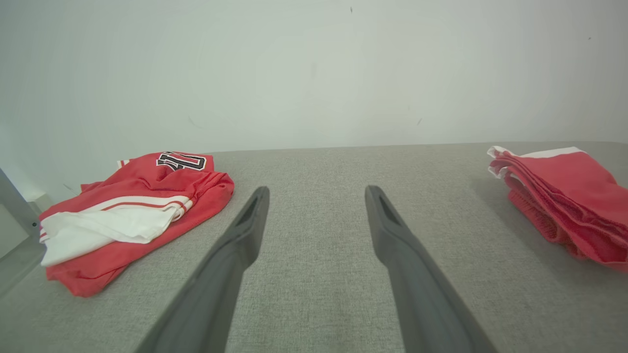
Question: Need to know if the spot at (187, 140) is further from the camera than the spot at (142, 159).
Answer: Yes

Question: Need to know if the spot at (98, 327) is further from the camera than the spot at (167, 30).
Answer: No

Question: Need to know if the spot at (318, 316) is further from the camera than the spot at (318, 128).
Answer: No

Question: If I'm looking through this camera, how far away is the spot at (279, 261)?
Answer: 230 millimetres

